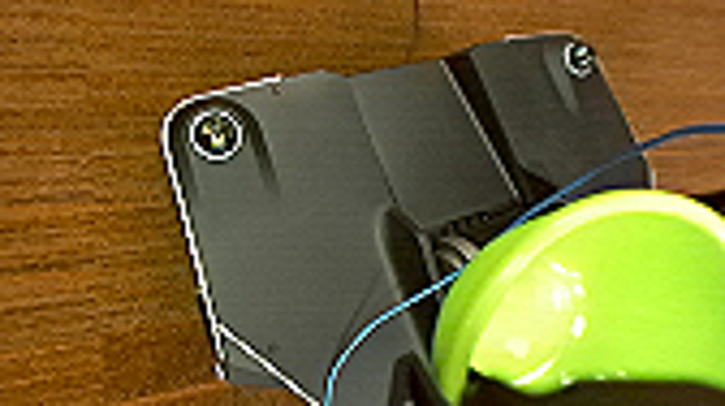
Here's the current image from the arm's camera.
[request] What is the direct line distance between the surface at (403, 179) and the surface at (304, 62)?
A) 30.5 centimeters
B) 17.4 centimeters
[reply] A
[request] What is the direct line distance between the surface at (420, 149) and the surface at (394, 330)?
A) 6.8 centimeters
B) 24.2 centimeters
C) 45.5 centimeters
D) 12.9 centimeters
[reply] B
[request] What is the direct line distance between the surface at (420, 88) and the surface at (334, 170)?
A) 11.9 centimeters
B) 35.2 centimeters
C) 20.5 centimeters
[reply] C
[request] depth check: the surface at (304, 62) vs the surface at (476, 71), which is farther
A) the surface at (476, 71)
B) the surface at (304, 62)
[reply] B
